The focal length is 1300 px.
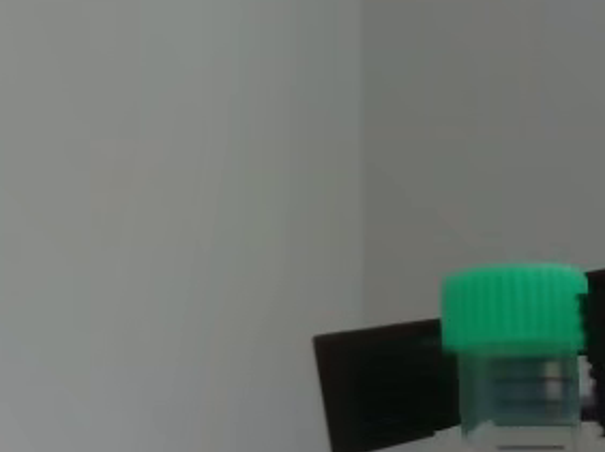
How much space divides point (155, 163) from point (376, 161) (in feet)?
1.06

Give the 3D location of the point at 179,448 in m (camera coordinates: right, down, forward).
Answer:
(-0.075, 0.136, 0.787)

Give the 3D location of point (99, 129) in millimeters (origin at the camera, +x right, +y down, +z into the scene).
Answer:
(-109, -52, 695)

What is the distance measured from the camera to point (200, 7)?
80.0cm

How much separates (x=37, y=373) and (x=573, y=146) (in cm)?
49.4

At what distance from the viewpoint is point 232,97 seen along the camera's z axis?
844 millimetres

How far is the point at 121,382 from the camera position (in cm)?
71.9

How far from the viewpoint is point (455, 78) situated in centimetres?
101.5

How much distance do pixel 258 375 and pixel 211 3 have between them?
0.26 metres

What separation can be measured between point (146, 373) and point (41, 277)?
0.13 metres

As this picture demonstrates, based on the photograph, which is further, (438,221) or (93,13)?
(438,221)

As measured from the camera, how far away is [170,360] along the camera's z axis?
2.536 feet

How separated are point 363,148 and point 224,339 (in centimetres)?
26.8

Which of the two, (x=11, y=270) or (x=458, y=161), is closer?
(x=11, y=270)

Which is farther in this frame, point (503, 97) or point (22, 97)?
point (503, 97)

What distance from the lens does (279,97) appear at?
91.7 cm

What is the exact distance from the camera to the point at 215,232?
2.716ft

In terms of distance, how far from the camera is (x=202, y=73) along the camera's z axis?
80.5 centimetres

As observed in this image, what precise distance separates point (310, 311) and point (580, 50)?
27.6 cm

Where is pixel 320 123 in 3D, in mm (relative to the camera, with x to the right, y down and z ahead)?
(14, -77, 984)

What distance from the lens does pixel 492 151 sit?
3.304ft
